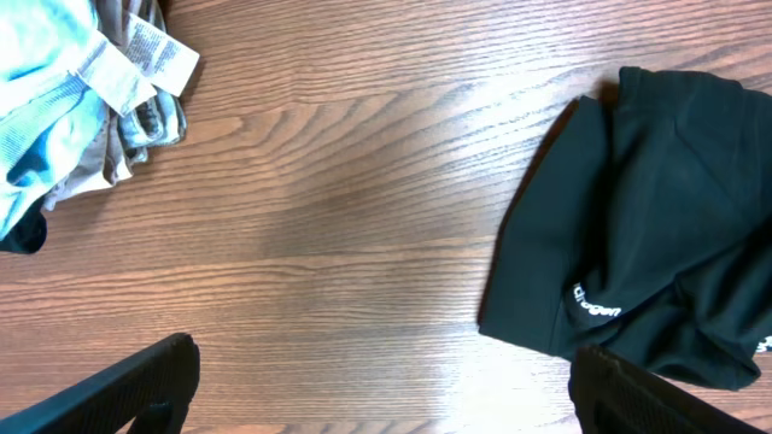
tip-to-white tag at (164, 59) offset = left: 16.4 cm, up: 5.1 cm and forward: 23.6 cm
fingertip-to-dark fabric at (633, 264) lateral offset = right: 16.8 cm
end effector to the dark fabric at (633, 264) axial = 15.3 cm
